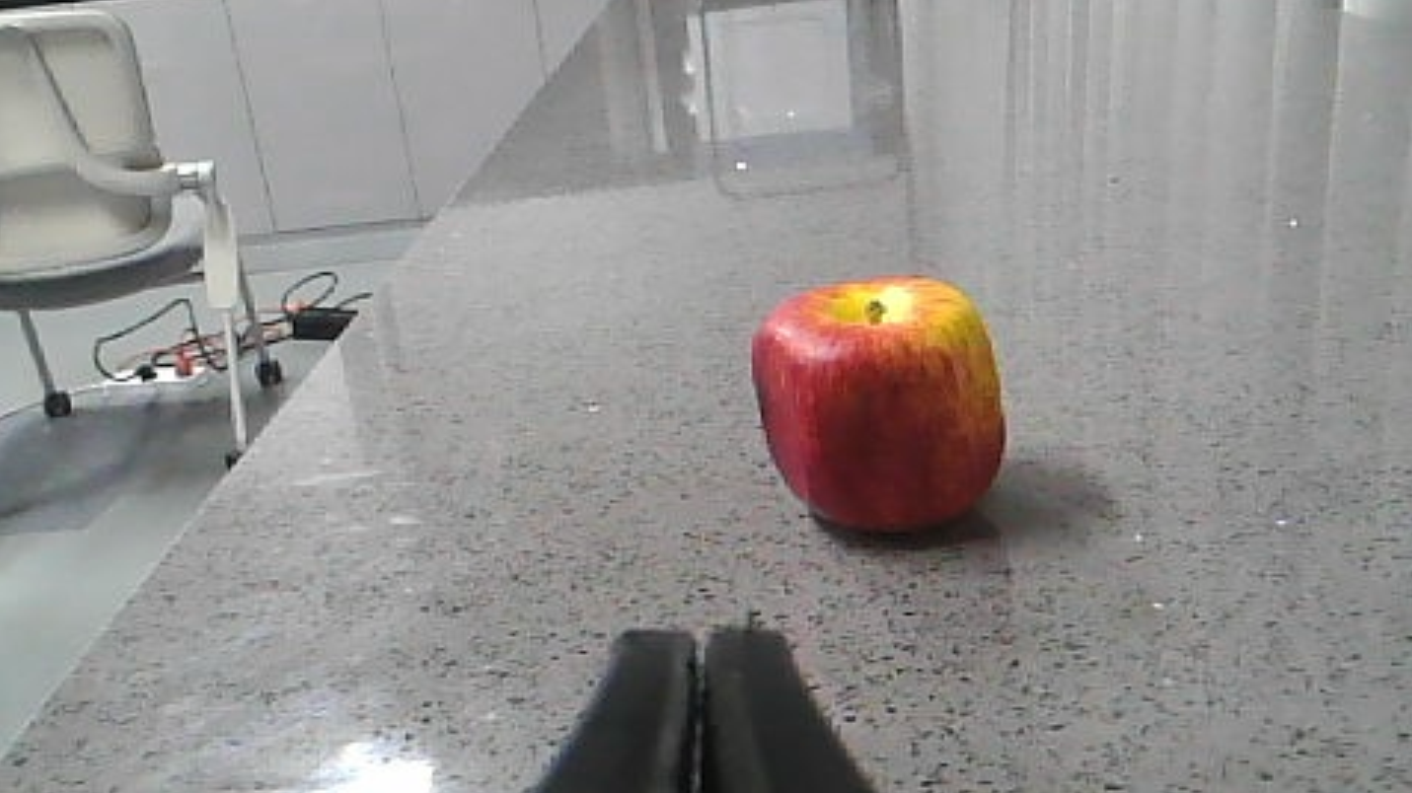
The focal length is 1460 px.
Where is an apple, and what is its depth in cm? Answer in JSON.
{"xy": [883, 403], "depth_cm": 38.7}
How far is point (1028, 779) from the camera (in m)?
0.30
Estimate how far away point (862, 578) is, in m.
0.39
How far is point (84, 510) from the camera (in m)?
2.70
